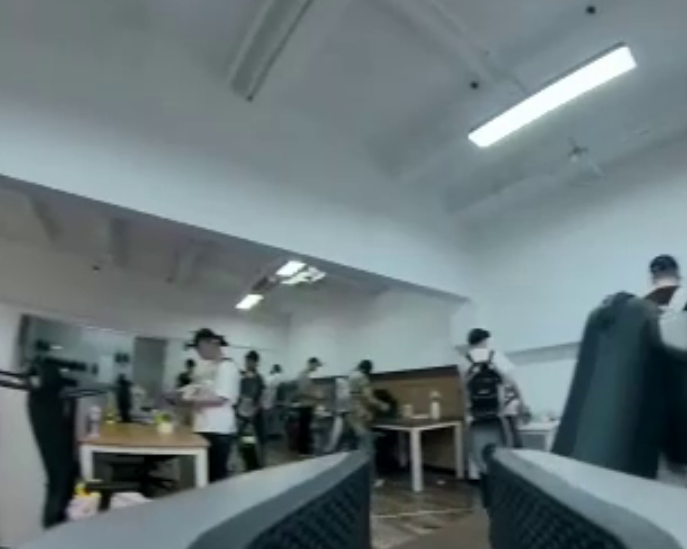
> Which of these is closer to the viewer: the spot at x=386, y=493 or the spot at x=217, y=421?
The spot at x=217, y=421
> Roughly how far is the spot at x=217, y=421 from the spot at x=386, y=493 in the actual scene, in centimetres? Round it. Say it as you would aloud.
One hundred ninety-nine centimetres
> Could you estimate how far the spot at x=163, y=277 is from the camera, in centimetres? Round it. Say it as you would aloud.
Five hundred sixty-four centimetres
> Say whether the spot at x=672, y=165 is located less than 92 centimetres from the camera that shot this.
No
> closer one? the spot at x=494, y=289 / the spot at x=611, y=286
The spot at x=611, y=286
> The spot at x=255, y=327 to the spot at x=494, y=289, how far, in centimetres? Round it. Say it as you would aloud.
Three hundred ninety-six centimetres
